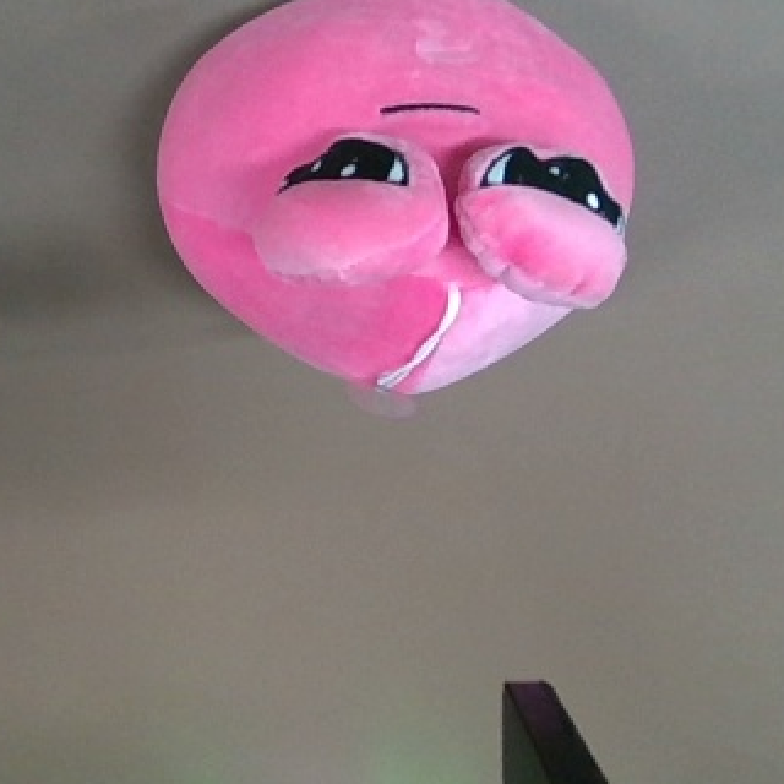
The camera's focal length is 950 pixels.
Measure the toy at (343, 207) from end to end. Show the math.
Actual size ≈ 17.0 cm
Edge pixels: (202, 286), (592, 69)
Size in the image = √((592 - 202)² + (286 - 69)²) = 446 px
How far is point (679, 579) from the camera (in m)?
0.564
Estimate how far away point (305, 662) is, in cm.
58.9
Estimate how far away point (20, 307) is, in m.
0.474
